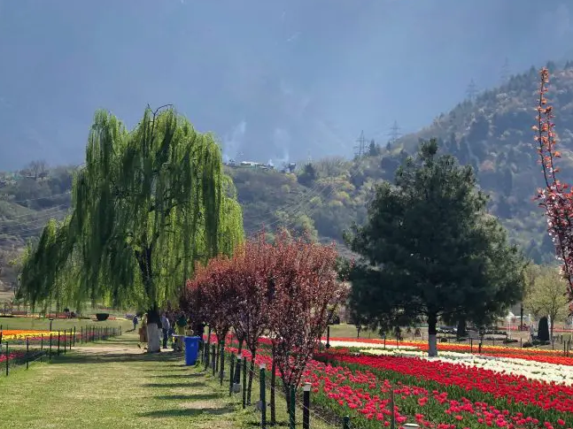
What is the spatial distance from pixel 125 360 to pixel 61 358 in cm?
258

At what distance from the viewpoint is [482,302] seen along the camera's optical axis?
4207 centimetres

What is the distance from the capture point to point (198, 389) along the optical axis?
22593 millimetres

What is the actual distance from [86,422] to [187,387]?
7.09 meters

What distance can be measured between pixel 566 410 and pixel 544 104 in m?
11.5

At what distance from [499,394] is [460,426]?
4.98 m

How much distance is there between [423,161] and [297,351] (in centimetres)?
3317

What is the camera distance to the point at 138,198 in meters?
36.8

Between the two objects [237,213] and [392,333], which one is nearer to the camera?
[237,213]

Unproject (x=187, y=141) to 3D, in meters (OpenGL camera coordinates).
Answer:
(-4.72, 3.50, -38.28)

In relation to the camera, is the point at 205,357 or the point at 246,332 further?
the point at 205,357

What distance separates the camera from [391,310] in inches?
1707

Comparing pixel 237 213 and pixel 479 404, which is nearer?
pixel 479 404

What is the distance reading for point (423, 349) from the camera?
46.8 meters

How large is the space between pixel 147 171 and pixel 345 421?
94.3ft

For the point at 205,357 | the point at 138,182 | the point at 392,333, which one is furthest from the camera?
the point at 392,333

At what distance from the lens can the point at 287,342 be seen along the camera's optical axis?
14.5 metres

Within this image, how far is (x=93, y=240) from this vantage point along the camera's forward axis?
36.1 metres

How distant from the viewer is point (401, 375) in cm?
2396

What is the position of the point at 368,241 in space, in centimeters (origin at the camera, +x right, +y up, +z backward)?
(455, -147, -4486)

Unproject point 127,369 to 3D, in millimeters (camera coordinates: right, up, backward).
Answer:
(-5699, -5566, -29070)

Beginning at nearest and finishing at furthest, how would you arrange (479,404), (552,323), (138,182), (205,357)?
1. (479,404)
2. (205,357)
3. (138,182)
4. (552,323)

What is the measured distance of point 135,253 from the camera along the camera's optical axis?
123 feet
